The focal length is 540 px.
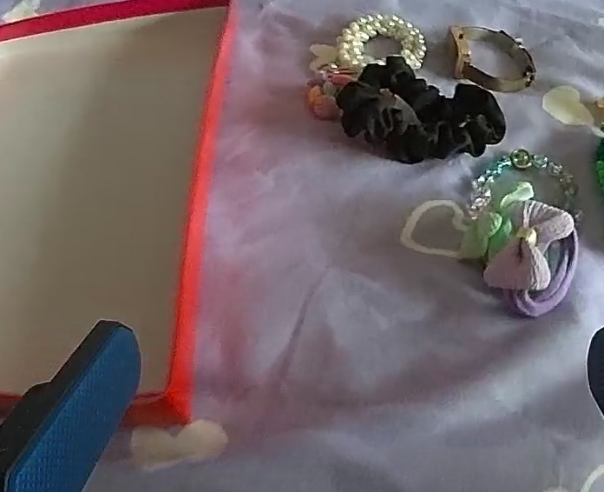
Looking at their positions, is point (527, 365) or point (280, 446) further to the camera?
point (527, 365)

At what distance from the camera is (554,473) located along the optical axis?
143 mm

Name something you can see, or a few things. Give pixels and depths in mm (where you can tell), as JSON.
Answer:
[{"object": "metal bangle", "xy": [495, 55]}, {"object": "pearl bracelet", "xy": [382, 37]}, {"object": "bow", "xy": [529, 263], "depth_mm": 193}, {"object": "shallow red box", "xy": [194, 201], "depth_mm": 210}, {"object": "black scrunchie", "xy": [421, 116], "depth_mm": 272}]

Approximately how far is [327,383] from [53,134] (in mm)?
219

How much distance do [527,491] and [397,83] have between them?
0.212m

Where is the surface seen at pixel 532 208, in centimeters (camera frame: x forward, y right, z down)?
(21.3, 9.8, -1.5)

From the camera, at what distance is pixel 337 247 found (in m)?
0.232

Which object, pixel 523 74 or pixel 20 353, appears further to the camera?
pixel 523 74

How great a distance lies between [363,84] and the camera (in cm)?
27.1

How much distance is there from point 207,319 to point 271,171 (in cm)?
8.8

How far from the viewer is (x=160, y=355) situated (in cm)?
20.0

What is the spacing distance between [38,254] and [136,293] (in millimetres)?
62

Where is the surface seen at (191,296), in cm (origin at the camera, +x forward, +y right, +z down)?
(19.7, -4.1, 1.9)

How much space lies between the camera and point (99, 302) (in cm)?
21.8

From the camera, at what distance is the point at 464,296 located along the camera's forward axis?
210 mm

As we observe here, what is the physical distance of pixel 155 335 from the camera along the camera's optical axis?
20.5 centimetres

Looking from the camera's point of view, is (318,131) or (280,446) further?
(318,131)

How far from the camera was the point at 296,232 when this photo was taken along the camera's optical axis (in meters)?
0.239
